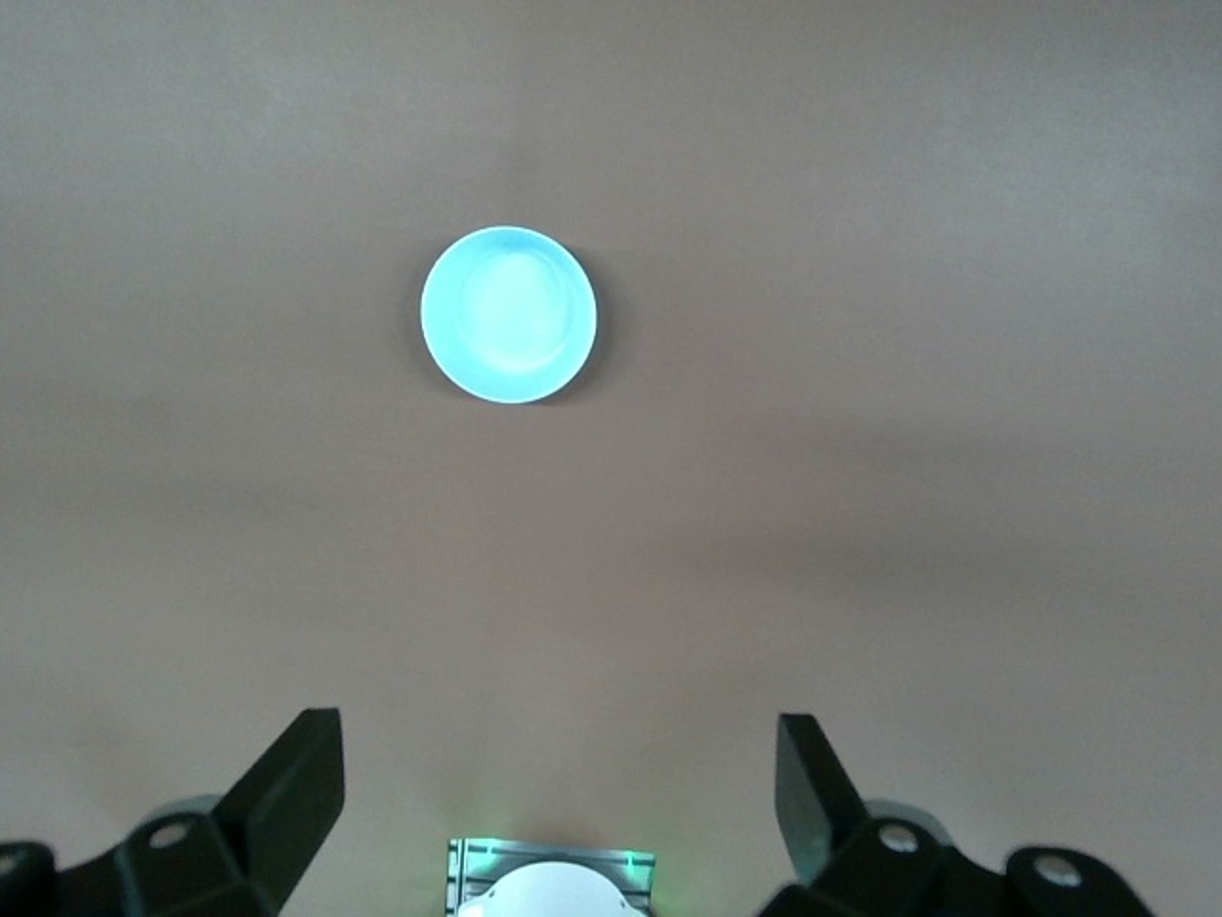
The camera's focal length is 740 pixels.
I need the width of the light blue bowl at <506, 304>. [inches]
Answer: 5 inches.
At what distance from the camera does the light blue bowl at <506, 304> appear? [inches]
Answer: 21 inches.
